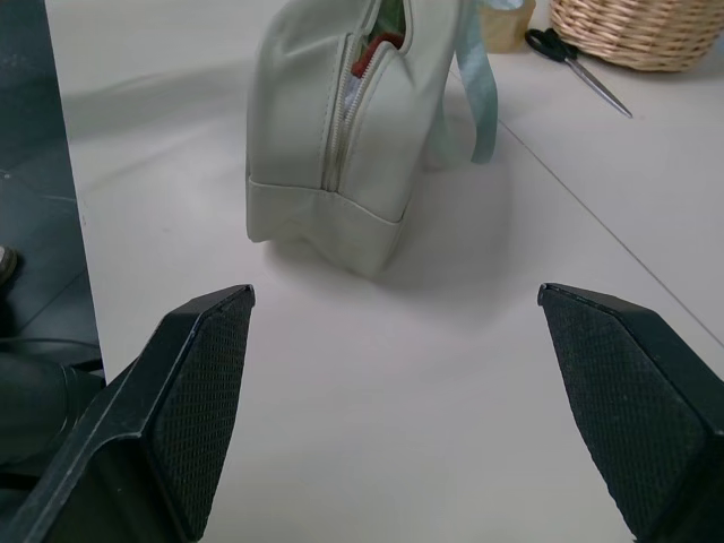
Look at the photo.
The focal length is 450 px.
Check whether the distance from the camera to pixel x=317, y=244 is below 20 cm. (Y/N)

N.

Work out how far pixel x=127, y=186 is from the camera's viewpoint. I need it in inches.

13.5 in or so.

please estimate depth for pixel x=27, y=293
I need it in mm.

Looks like 1061 mm.

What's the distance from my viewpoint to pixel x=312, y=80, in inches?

Pixel x=312, y=80 sits about 8.9 in away.

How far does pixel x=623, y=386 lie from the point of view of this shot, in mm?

72 mm from the camera.

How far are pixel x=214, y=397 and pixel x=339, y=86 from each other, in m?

Close to 0.190 m.

